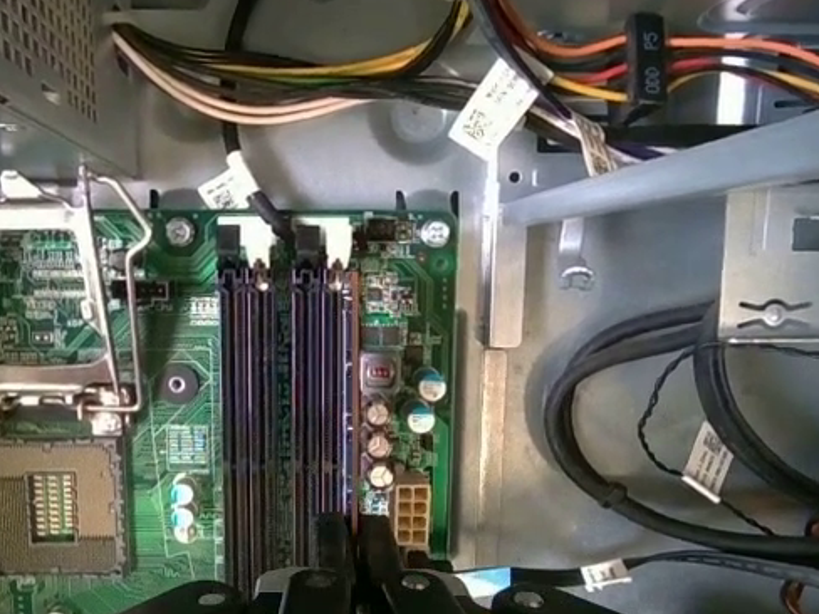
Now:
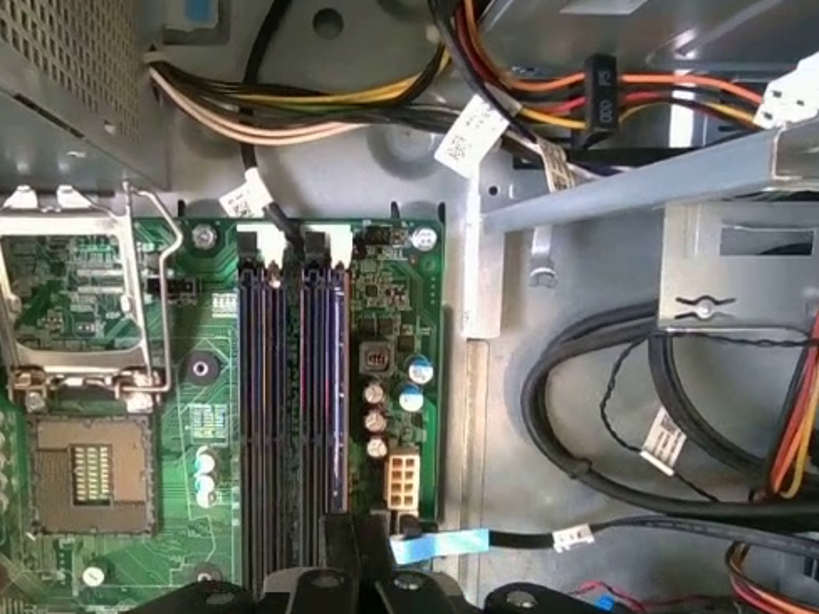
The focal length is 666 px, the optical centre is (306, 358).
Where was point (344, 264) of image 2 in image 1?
[343, 263]
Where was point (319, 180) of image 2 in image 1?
[314, 165]
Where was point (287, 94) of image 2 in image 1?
[276, 65]
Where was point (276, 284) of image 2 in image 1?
[263, 286]
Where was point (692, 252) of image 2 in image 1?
[759, 248]
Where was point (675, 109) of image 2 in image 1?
[726, 80]
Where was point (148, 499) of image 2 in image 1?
[118, 534]
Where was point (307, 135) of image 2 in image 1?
[300, 112]
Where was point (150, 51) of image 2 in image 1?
[111, 11]
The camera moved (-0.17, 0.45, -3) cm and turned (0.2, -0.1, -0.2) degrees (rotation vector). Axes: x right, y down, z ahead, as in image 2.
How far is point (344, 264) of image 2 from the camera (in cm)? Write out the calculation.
Same point in image 1: (343, 263)
Lens distortion: small
Without the rotation = (343, 263) rotated by (-0.2, 0.1, 0.2) degrees = (344, 265)
Parallax in y = 265 - 264 = 1 px, too small to triangulate
Depth ≈ 20.5 cm
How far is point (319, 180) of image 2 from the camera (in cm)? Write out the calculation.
Same point in image 1: (314, 165)
Lens distortion: small
Without the rotation = (314, 165) rotated by (-0.2, 0.1, 0.2) degrees = (316, 168)
Parallax in y = 168 - 180 = -12 px
Pixels from centre = 168 - 358 = -190 px
Depth = (focal length × move down - pixels from centre × move ahead) / parallax = (666 × 0.45 - (-190) × (-3)) / (-12) = (299.7 - 570) / (-12) = -270.3 / (-12) = 22.5 cm
